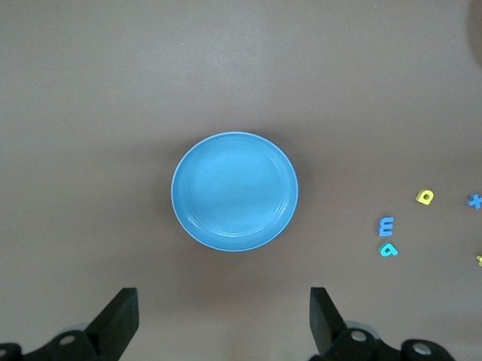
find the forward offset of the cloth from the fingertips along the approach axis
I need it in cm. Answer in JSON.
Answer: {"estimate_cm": null}
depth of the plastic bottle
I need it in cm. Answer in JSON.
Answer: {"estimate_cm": null}
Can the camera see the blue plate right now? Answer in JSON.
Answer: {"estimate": true}
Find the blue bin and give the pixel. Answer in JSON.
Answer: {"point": null}
